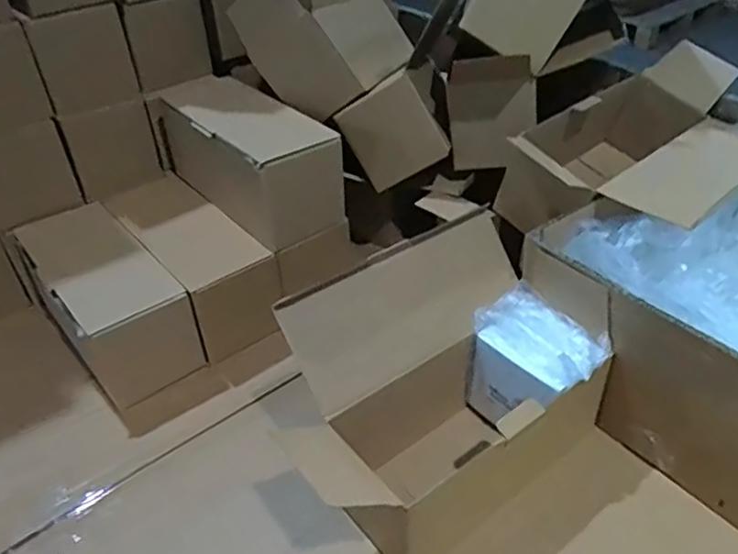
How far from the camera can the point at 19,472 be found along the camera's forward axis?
525 mm

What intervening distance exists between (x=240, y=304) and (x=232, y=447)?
0.14m

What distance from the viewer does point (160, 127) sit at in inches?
28.82

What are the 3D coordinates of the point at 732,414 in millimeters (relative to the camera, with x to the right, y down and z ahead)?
(251, 95, 419)

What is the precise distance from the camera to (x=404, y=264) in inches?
19.23

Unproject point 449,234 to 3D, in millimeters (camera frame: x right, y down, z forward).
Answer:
(67, -35, 511)

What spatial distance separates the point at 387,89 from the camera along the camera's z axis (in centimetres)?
63.9

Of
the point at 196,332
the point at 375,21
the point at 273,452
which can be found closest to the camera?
the point at 273,452

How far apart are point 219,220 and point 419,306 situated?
10.42 inches

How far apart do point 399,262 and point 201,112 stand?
296 millimetres

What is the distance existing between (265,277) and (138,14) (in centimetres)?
34.8

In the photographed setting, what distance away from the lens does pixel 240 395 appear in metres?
0.59

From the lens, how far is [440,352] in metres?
0.50

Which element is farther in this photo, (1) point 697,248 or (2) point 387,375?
(1) point 697,248

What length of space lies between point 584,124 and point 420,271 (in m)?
0.32

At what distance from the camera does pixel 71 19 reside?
64.3 cm

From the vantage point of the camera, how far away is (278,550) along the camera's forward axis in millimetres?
472

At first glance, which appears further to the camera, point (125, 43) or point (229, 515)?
point (125, 43)

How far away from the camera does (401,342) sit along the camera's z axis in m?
0.48

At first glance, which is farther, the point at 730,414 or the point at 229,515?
the point at 229,515

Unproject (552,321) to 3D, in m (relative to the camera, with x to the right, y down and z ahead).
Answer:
(0.149, 0.036, 0.498)

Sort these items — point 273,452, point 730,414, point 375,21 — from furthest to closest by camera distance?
point 375,21
point 273,452
point 730,414

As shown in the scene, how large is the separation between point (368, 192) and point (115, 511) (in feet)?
1.28
